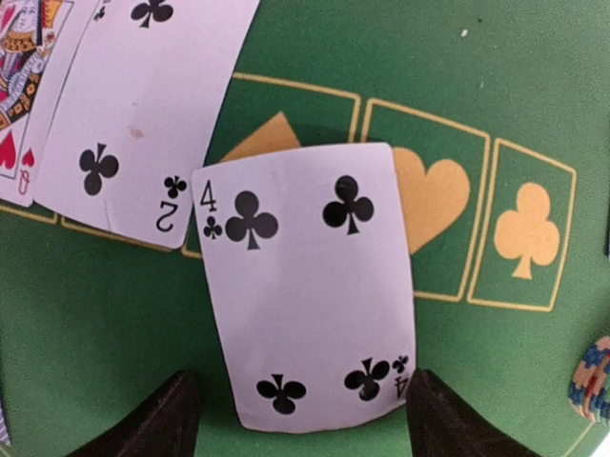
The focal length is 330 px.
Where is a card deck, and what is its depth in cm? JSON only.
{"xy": [301, 226], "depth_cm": 8.6}
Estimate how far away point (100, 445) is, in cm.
5.0
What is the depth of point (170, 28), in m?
0.080
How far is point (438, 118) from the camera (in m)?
0.090
